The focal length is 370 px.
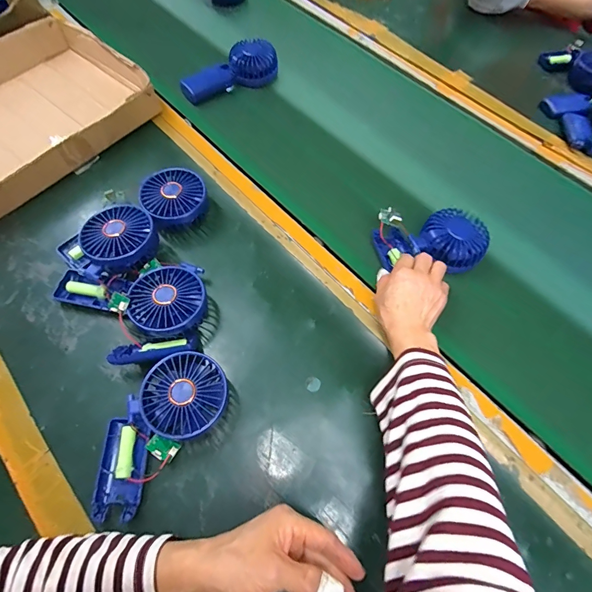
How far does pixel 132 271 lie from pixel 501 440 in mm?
470

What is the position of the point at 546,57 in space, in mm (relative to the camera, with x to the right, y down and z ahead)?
(524, -499, 770)

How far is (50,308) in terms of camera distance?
0.460m

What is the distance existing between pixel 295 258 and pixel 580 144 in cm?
54.5

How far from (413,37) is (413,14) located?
106 millimetres

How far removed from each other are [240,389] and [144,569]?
7.04 inches

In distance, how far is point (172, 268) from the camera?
44.0 cm

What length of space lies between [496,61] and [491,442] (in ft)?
2.963

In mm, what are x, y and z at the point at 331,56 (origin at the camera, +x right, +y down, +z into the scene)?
(70, -473, 729)

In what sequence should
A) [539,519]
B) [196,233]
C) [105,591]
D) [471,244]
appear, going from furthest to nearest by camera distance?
[196,233]
[471,244]
[539,519]
[105,591]

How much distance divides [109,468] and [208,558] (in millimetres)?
156

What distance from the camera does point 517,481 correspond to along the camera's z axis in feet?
1.243

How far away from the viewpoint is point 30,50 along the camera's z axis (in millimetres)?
660

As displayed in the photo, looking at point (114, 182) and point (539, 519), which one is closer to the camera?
point (539, 519)

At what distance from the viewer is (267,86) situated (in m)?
0.690

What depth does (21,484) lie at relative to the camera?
374 mm

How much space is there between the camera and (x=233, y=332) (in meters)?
0.453

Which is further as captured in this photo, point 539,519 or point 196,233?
point 196,233

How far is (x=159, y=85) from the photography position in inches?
34.77

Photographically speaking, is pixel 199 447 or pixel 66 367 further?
pixel 66 367

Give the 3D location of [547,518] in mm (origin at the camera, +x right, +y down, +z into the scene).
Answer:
(247, 219, 363)

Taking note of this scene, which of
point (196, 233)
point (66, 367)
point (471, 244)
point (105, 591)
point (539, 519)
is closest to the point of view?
point (105, 591)

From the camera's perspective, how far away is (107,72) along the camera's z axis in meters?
0.635
